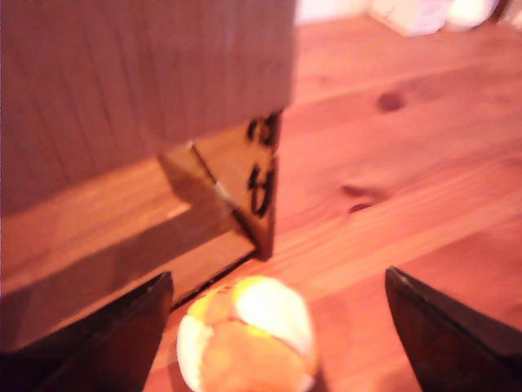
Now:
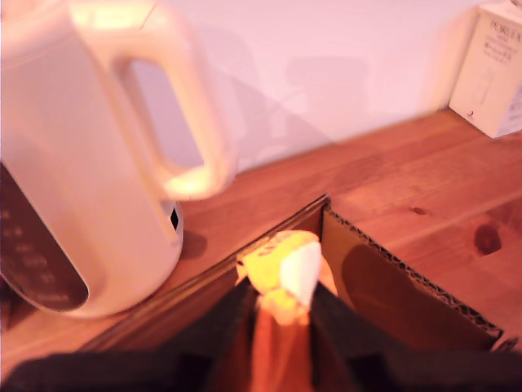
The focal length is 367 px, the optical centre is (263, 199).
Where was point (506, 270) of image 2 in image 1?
[406, 125]
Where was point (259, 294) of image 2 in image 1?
moved
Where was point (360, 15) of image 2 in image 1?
out of view
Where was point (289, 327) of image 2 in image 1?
moved
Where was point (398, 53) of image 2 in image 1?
out of view
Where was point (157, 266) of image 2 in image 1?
out of view
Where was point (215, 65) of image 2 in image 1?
out of view
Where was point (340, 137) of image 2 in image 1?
hidden
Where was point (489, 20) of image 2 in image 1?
out of view
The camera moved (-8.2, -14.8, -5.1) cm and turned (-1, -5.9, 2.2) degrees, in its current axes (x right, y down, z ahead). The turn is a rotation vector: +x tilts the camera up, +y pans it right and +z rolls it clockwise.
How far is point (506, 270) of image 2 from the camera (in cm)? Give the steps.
Match in image 1: (406, 125)
Lens distortion: small
Without the rotation = (406, 125) rotated by (1, 5.9, -2.2) degrees = (449, 108)
Disparity in y = 108 - 270 = -162 px
Pixels from centre = 108 - 199 = -91 px
Depth = (focal length * move down - pixels from centre * move ahead) / disparity = (367 * (-14.8) - (-91) * (-5.1)) / (-162) = (-5431.6 - 464.1) / (-162) = -5895.7 / (-162) = 36.4 cm
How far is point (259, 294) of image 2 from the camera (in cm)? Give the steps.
Match in image 1: it moved, so can't triangulate
Depth ≈ 10.7 cm
